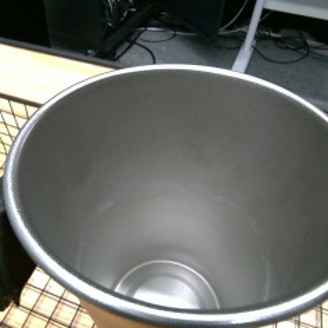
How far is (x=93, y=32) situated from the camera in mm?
1425

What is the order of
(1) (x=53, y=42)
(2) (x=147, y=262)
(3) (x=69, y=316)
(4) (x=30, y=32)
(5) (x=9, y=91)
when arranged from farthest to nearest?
(1) (x=53, y=42)
(4) (x=30, y=32)
(5) (x=9, y=91)
(3) (x=69, y=316)
(2) (x=147, y=262)

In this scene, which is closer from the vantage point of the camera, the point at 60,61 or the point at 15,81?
the point at 15,81

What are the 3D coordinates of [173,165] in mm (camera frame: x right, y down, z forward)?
(4, 1, 116)

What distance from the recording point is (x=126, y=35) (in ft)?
5.793

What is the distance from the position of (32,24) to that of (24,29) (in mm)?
55

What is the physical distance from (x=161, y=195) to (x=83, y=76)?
269mm

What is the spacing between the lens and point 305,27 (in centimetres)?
180.2

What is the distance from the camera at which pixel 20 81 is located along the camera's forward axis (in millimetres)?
338

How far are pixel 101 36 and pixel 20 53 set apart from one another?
1.163 meters

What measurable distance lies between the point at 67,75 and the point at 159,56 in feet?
4.516

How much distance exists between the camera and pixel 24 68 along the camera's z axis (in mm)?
355

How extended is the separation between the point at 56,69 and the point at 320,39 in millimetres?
1887

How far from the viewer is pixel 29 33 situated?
1.387 meters

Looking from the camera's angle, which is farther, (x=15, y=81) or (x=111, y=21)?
(x=111, y=21)

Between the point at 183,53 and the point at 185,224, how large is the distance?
1665mm

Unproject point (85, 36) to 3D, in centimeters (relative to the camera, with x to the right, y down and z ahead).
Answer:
(-38.7, -62.4, 145.2)

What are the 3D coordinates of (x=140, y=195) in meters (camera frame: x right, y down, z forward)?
(-0.010, 0.013, 0.121)

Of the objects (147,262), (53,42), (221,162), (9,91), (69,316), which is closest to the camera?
(221,162)

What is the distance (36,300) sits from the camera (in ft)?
0.604

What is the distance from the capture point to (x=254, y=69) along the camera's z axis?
155.8cm

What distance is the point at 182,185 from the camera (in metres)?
0.122

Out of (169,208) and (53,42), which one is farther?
(53,42)
